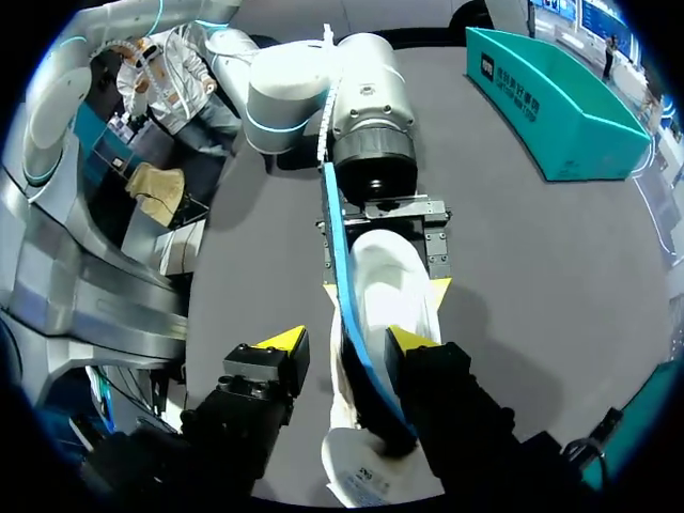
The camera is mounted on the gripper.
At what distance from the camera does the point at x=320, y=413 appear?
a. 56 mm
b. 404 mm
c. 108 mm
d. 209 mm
d. 209 mm
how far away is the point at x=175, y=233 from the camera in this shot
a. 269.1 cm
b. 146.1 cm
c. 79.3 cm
c. 79.3 cm
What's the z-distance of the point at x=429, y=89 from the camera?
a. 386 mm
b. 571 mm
a. 386 mm
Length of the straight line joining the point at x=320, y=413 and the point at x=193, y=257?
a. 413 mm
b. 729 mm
b. 729 mm
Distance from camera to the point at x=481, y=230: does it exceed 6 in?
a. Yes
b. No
a. Yes
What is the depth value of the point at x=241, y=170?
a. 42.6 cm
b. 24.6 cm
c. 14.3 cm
a. 42.6 cm
